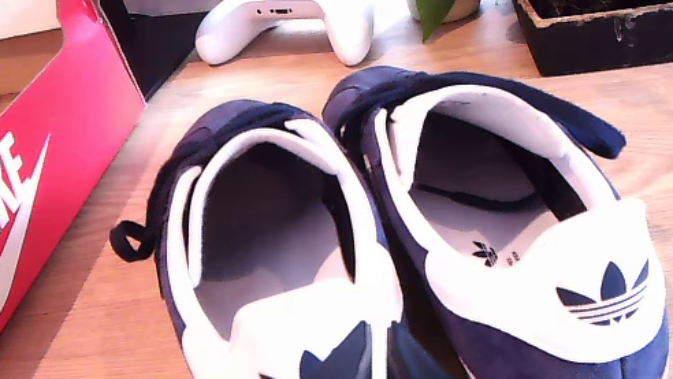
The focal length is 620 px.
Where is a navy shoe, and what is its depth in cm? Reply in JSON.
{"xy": [538, 266], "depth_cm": 18.4}
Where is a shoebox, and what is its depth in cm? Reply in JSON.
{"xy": [33, 103], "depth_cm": 33.9}
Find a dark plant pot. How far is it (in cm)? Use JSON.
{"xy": [670, 30], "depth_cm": 40.0}
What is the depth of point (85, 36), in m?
0.395
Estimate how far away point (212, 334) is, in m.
0.203
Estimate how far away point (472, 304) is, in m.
0.198
